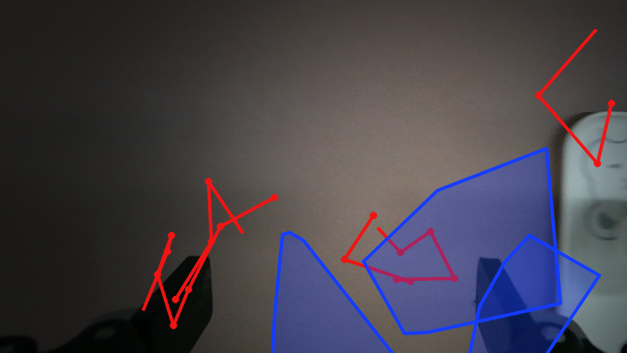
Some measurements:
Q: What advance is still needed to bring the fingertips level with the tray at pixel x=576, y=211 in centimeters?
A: 19.6 cm
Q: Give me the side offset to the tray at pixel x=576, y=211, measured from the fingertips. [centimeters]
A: Right by 17.5 cm
